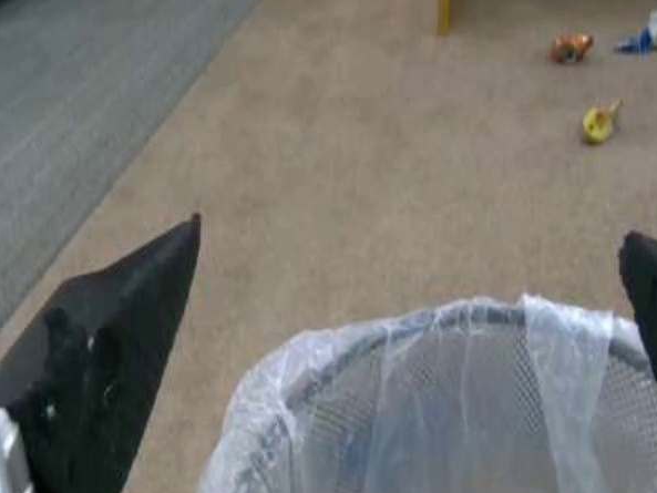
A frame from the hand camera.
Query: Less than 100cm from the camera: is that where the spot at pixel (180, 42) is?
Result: no
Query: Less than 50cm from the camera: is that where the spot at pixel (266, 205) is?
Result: no
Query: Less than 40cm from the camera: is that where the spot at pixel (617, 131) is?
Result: no
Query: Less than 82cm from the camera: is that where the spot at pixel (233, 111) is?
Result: no
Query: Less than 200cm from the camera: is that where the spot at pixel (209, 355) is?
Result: yes
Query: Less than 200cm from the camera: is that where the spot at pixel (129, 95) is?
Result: yes
